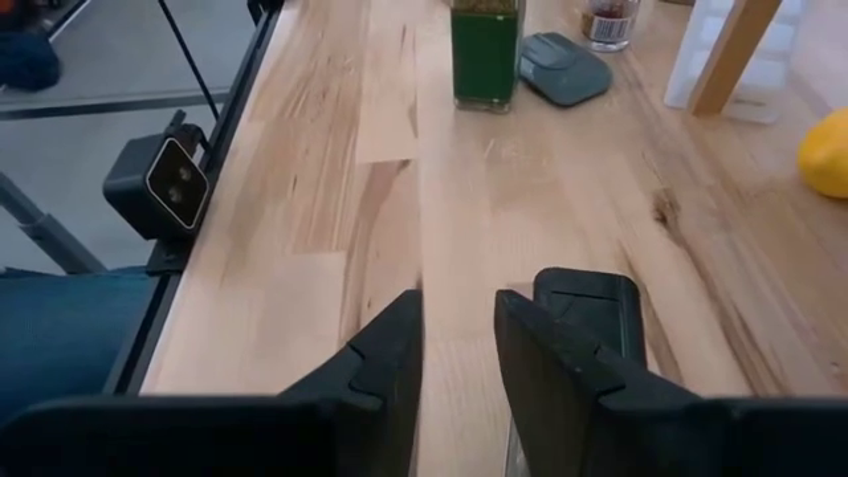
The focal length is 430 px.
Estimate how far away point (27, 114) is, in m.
1.96
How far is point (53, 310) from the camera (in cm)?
54.6
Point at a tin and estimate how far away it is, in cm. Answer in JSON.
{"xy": [596, 312], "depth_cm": 12.7}
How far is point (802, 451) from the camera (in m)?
0.04
